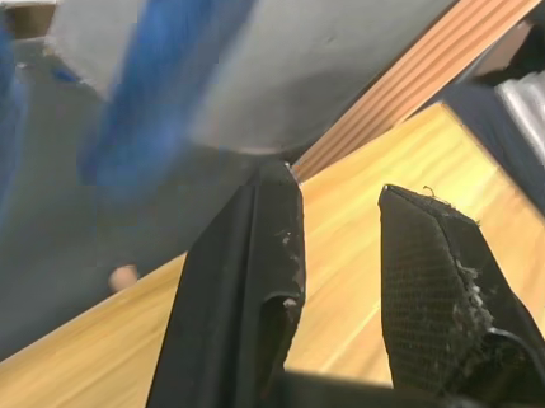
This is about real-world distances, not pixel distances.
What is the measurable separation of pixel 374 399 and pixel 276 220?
3.3 centimetres

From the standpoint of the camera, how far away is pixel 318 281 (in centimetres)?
32.8

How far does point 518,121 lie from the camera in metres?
0.922

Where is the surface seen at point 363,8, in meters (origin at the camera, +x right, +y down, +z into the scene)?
(0.156, -0.338, 0.839)

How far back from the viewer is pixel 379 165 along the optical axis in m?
0.448

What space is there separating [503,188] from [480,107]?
1.361 feet

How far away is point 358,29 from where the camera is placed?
877 mm

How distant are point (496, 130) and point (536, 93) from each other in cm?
12.4

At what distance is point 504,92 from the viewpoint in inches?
36.78

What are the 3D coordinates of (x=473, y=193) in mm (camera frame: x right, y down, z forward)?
(189, -9, 466)

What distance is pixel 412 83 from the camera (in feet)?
1.714

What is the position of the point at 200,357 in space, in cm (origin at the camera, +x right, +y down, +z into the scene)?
(-0.9, 1.9, 6.4)

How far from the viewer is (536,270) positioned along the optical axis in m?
0.438

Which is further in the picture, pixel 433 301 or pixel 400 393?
pixel 433 301

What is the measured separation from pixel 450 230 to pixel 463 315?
0.60 inches

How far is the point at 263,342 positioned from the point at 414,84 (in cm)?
50.0

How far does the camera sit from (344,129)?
641 mm

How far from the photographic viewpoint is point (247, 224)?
77mm

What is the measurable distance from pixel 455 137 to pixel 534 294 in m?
0.184
